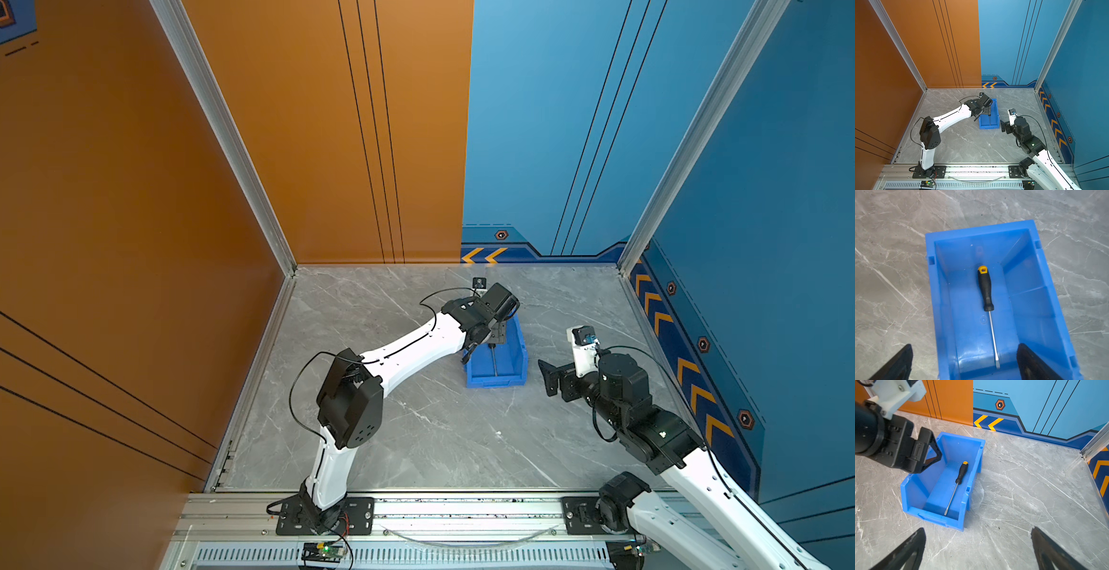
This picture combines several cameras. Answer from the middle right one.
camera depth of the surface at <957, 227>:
27.7 centimeters.
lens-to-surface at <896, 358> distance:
6.8 centimeters.
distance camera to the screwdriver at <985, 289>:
23.7 centimeters.
